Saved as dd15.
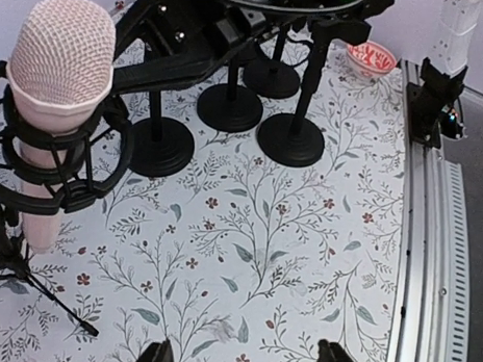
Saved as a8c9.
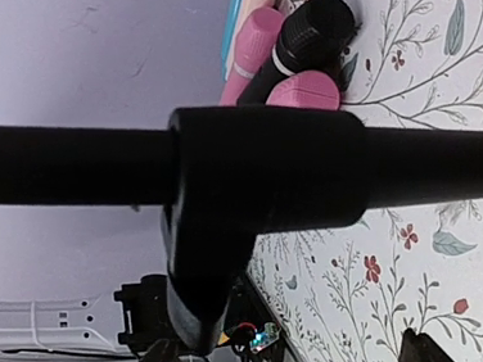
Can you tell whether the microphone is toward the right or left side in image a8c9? right
